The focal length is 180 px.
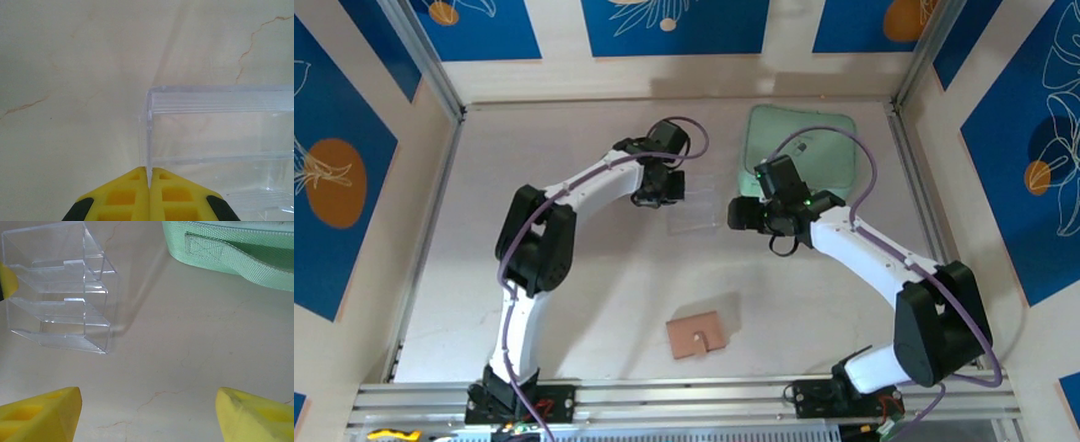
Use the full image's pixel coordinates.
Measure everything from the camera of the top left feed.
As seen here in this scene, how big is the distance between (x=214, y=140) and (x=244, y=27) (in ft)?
0.292

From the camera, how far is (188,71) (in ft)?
0.440

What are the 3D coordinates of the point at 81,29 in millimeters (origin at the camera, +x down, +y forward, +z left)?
(-54, 120, 44)

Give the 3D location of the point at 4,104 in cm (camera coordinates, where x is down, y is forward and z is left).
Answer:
(-0.4, 11.9, 9.5)

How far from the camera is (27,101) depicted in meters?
0.121

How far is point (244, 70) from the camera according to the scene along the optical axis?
14.0 centimetres

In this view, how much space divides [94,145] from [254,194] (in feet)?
0.473

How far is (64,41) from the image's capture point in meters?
0.119

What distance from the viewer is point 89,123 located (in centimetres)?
12.9

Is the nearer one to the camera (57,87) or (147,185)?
(147,185)

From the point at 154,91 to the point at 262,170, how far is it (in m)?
0.118

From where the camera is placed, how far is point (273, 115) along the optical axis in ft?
0.490

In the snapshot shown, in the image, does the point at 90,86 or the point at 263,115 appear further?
the point at 263,115

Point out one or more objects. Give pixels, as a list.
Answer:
- clear stepped plastic stand [220, 133]

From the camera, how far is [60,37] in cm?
11.9

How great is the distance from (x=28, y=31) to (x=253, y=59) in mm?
163

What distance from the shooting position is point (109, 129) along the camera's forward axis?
0.131 meters

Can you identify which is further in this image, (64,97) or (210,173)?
(210,173)
